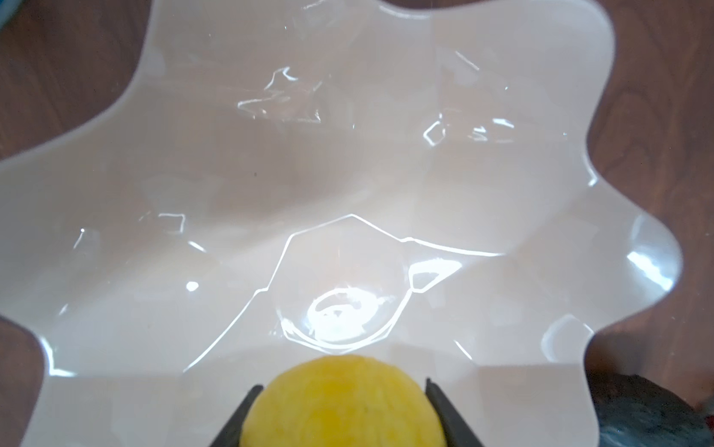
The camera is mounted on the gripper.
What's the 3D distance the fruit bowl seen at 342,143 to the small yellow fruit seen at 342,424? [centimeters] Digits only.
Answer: 11.3
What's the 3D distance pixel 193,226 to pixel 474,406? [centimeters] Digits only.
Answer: 17.4
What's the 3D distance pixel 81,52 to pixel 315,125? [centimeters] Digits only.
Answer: 10.2
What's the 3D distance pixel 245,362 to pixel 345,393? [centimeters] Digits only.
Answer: 11.9
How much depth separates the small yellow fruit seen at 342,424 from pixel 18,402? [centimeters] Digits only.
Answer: 8.8
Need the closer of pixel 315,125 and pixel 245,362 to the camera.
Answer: pixel 315,125
